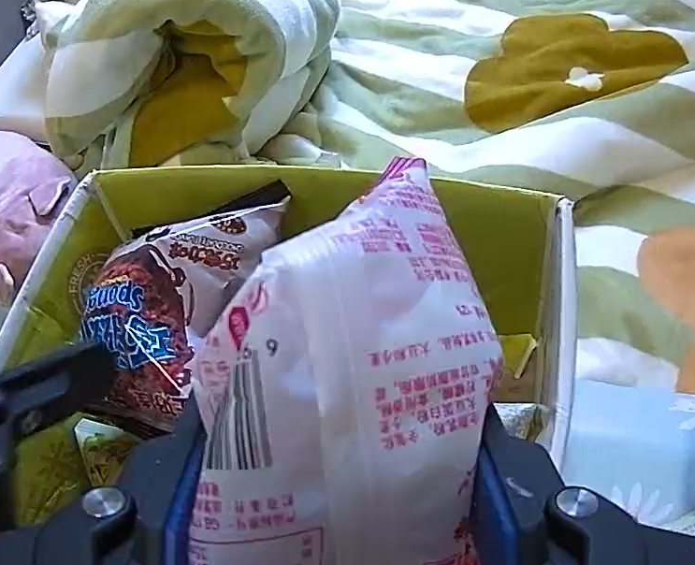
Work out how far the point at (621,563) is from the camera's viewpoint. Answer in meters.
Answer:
It's about 0.066 meters away.
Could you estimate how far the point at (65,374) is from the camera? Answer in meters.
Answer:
Somewhere near 0.154 meters.
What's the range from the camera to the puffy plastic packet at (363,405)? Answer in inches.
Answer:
Close to 3.6 inches.
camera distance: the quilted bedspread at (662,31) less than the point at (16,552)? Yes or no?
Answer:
no
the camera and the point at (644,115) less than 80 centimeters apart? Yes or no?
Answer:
yes
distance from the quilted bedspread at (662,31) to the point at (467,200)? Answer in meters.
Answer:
Approximately 0.565 meters.
